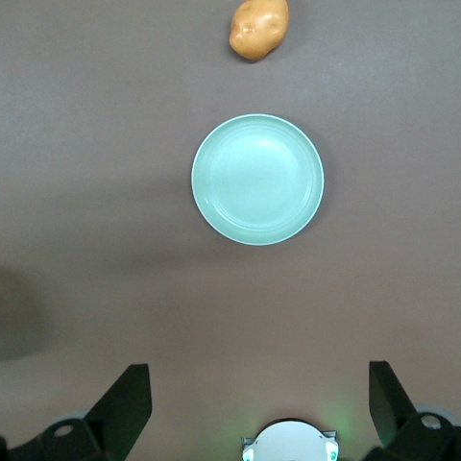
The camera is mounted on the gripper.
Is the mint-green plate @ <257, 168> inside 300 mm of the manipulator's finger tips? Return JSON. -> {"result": false}
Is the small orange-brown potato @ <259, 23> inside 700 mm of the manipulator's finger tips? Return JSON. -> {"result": true}
